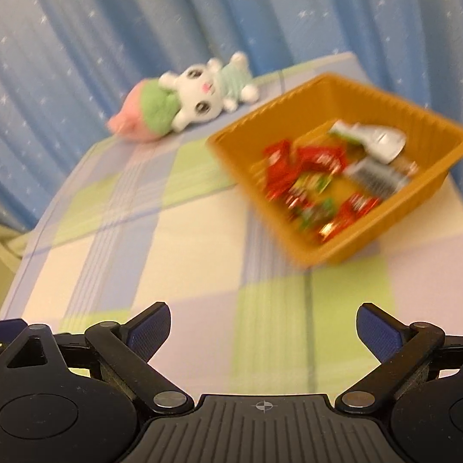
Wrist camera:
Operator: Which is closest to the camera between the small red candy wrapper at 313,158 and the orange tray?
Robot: The small red candy wrapper is closer to the camera.
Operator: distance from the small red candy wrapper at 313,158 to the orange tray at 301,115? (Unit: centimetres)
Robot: Best guess: 11.2 centimetres.
